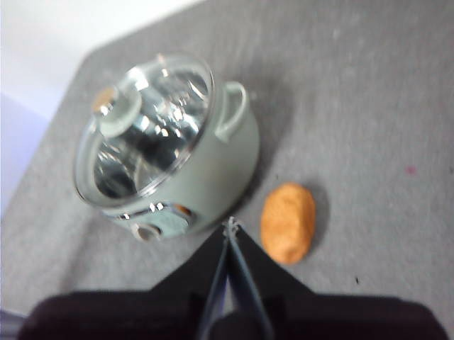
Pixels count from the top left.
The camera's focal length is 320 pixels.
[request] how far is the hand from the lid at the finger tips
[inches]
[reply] 16.1 inches in a straight line.
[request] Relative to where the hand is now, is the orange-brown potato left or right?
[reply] Easy: right.
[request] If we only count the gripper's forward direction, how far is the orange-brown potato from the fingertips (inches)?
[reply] 7.3 inches forward.
